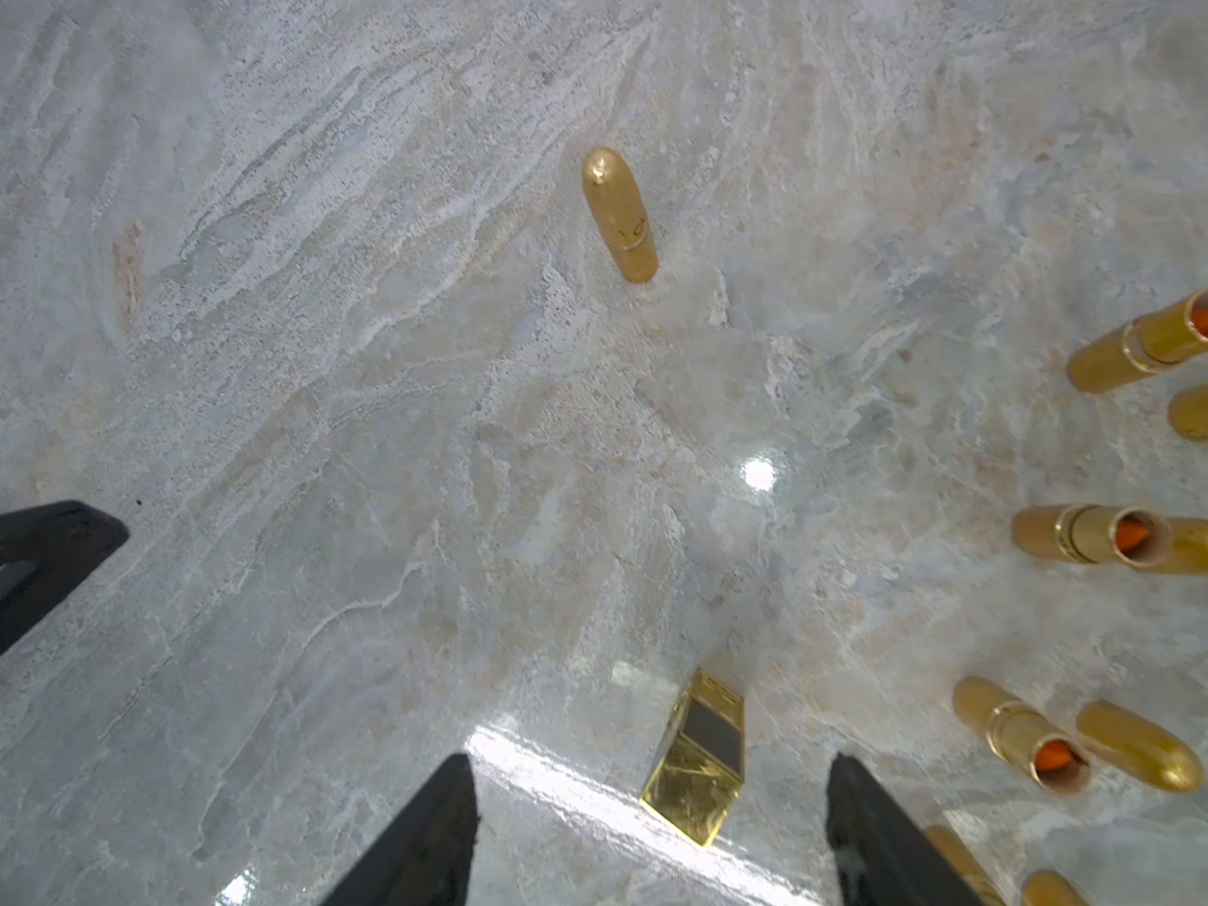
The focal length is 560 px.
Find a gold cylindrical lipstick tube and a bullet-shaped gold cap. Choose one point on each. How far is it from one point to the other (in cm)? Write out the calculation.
Gold cylindrical lipstick tube: pixel (1017, 732), depth ≈ 17.0 cm
Bullet-shaped gold cap: pixel (1122, 736), depth ≈ 18.8 cm
Offset in the image plane ≈ 4.8 cm
Depth offset = 18.8 − 17.0 = 1.8 cm
Total distance = √(offset in the image plane² + depth offset²) = √(4.8² + 1.8²) = 5.1 cm
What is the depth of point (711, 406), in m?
0.244
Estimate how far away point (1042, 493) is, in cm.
22.0
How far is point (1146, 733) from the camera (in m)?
0.183
